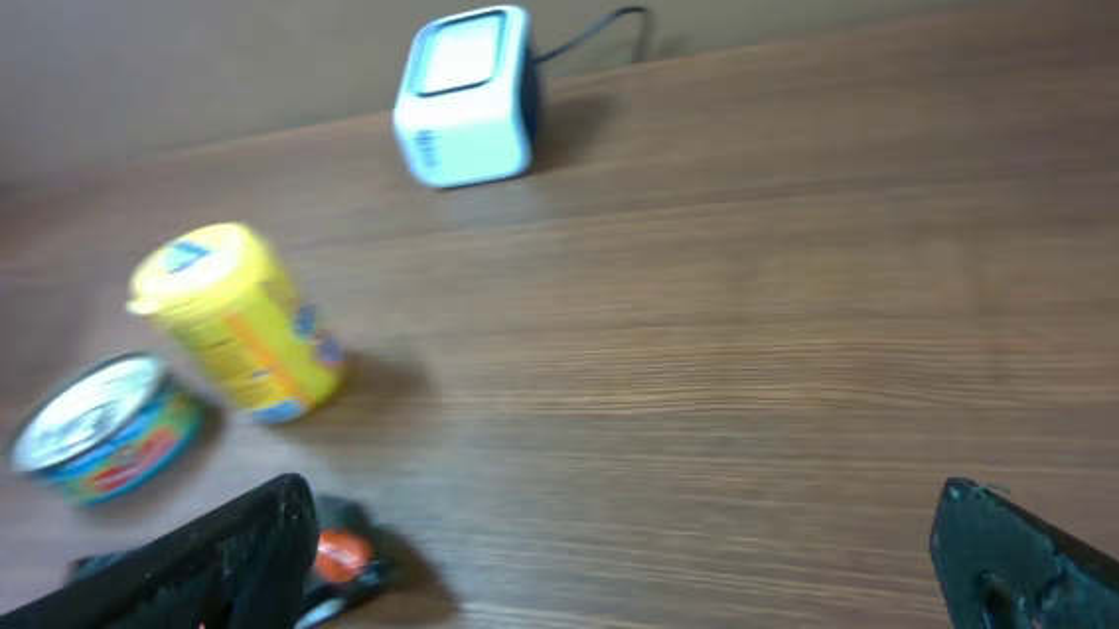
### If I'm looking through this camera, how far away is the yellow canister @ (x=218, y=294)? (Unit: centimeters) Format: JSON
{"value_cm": 27.5}

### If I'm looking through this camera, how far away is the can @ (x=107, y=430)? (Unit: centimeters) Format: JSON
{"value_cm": 30.3}

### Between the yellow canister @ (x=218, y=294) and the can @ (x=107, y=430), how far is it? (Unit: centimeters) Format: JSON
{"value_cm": 10.2}

